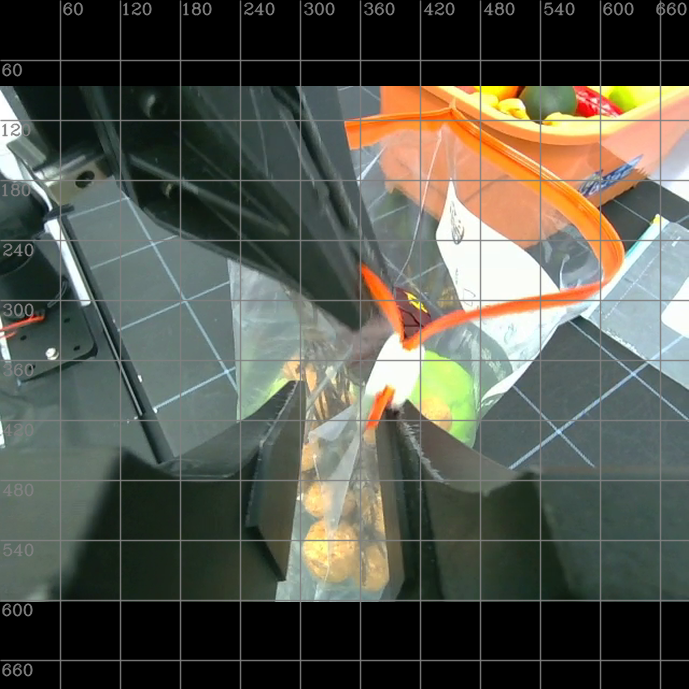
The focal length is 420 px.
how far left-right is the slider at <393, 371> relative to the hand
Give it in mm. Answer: right by 16 mm
